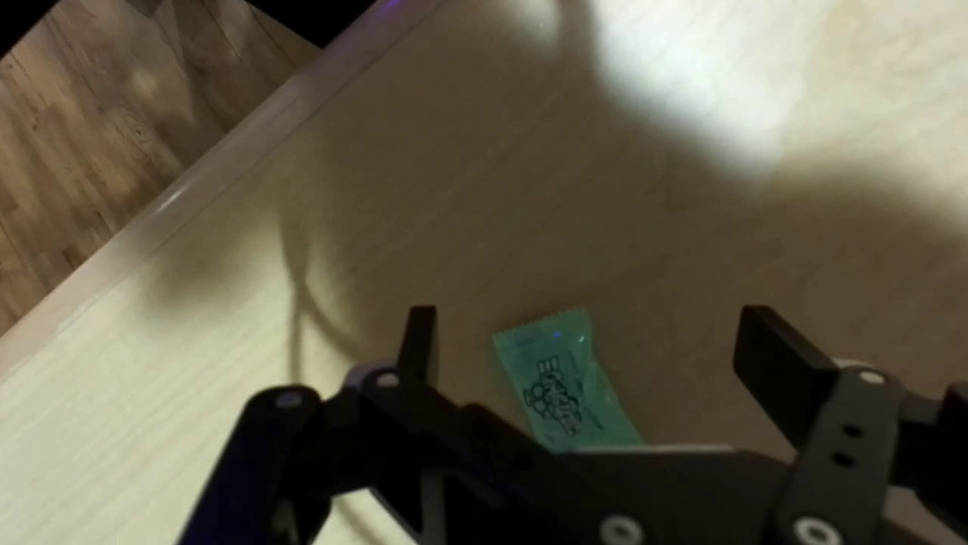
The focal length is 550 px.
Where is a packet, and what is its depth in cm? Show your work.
Position in the image: (563, 387)
Opposite edges: (523, 409), (604, 373)
Apparent size = sqrt((604 - 523)**2 + (409 - 373)**2) = 89 px
Real size ~ 3.2 cm
Depth = focal length * real size / apparent size = 550 * 3.2 / 89 = 19.8 cm
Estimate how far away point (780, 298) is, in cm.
18.3
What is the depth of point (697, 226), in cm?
18.8
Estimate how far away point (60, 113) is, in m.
1.131
